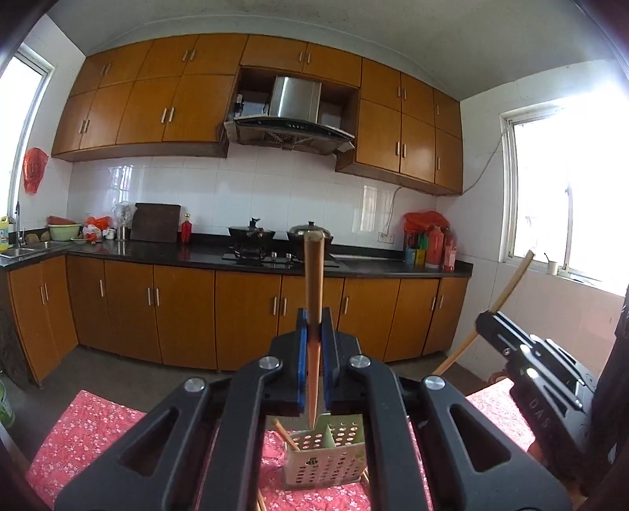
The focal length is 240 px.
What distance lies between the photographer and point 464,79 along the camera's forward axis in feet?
4.684

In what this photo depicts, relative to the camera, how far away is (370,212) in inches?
81.44

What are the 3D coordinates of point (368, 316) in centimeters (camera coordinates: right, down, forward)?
(37.1, 39.9, 156.0)

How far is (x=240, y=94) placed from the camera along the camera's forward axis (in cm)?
154.3

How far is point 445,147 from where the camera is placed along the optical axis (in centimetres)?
176.5

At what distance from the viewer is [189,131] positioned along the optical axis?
1.268 meters

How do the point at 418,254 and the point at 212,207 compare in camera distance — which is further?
the point at 418,254

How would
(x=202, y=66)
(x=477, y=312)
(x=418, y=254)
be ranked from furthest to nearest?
(x=418, y=254), (x=477, y=312), (x=202, y=66)

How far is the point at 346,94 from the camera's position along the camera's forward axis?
63.89 inches

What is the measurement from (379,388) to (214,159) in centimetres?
197.8

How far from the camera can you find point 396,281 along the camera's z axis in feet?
5.153

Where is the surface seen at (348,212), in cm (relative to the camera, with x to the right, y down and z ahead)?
(30.0, -37.5, 201.7)

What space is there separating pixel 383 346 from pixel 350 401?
1769 mm

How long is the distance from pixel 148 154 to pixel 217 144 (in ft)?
2.333

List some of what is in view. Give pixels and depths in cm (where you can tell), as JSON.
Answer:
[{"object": "white-tiled wall", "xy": [275, 189], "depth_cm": 184.0}, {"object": "red cloth", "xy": [91, 429]}, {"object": "perforated holder", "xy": [324, 456], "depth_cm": 23.6}, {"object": "steel range hood", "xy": [293, 114]}]

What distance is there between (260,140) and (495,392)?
6.436ft

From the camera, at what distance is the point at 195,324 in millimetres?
1282

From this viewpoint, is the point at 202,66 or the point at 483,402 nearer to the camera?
the point at 483,402
